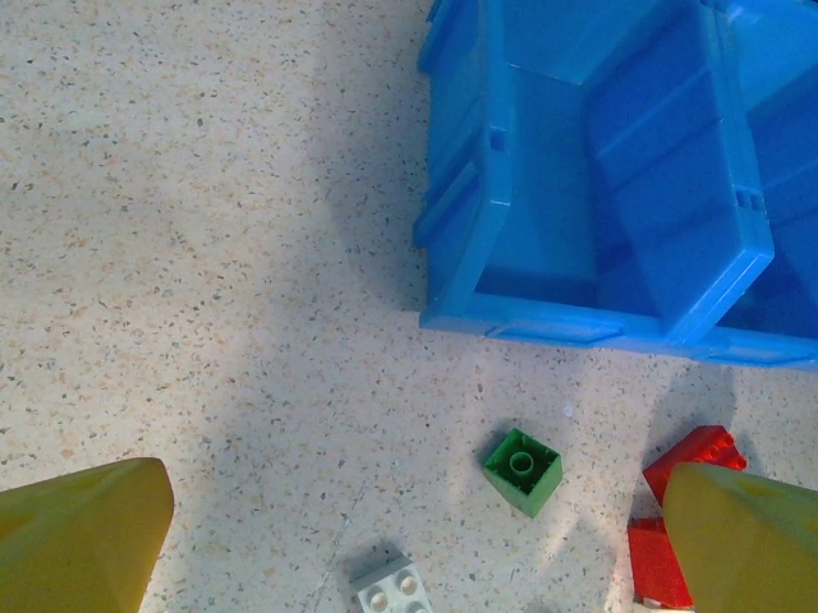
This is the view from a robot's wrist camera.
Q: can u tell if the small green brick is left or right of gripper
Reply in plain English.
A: Relative to the end effector, the small green brick falls on the right.
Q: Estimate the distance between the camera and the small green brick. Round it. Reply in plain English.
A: The small green brick lies at roughly 29 cm from the camera.
